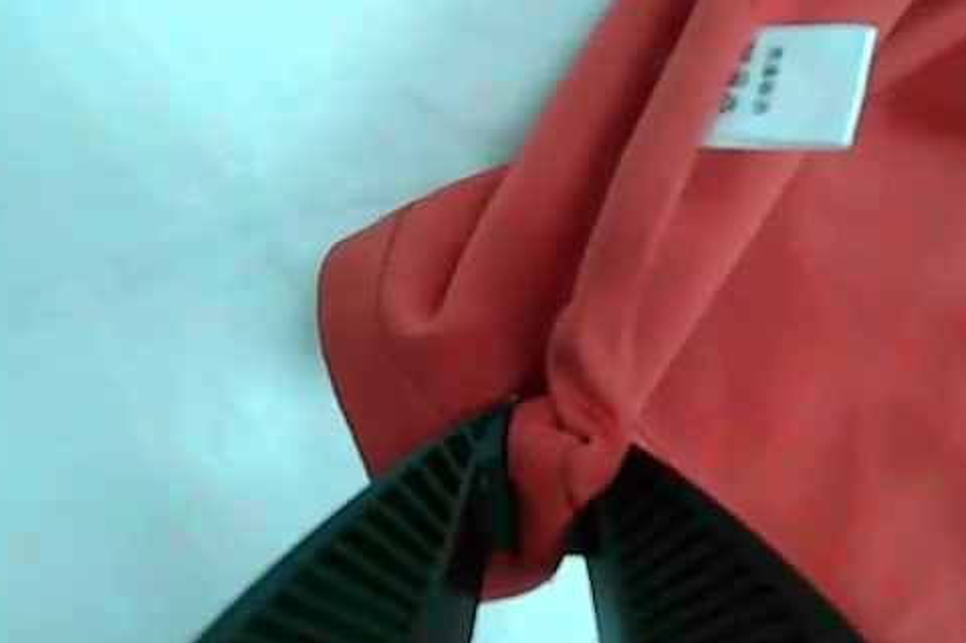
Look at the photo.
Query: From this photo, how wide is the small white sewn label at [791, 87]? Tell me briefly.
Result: 0.019 m, roughly.
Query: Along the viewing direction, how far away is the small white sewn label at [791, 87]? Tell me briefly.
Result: About 0.126 m from the camera.
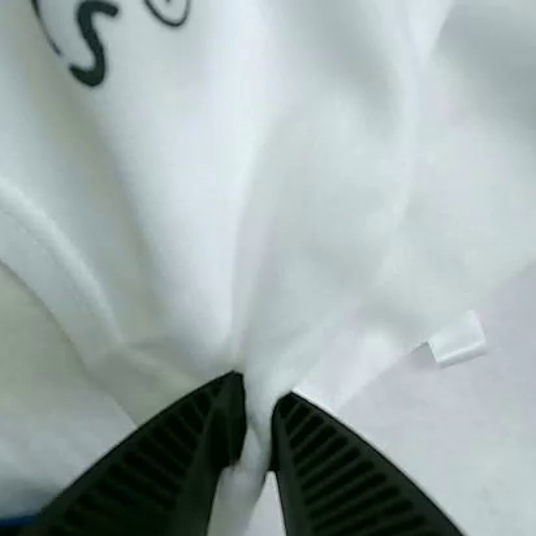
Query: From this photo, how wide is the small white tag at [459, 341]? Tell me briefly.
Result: 0.014 m, roughly.
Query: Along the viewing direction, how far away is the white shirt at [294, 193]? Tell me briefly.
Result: About 0.143 m from the camera.
